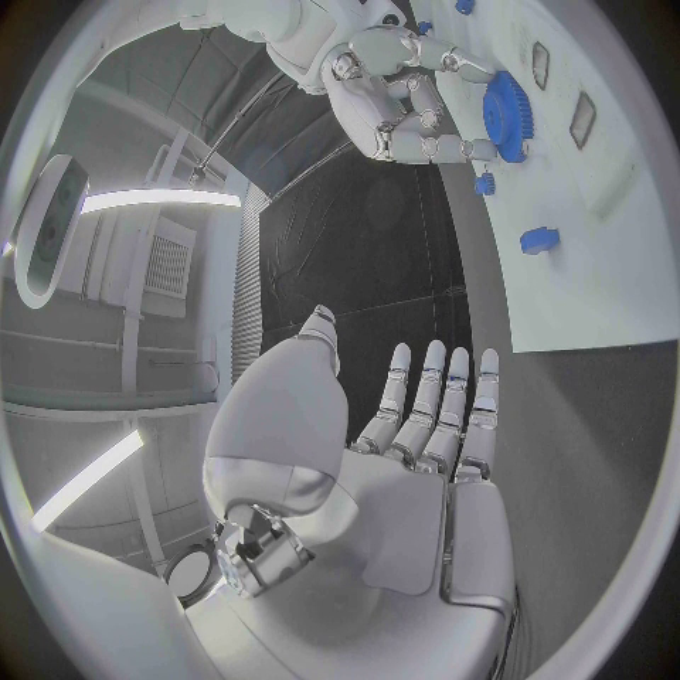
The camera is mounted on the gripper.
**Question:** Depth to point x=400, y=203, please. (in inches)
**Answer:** 29.7

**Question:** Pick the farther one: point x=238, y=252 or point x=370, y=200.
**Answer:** point x=238, y=252

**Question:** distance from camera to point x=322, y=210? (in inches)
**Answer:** 41.1

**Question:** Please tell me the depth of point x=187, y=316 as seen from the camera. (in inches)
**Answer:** 77.5

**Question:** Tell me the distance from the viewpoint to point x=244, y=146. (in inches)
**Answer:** 35.0

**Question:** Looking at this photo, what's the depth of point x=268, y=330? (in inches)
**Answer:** 54.7

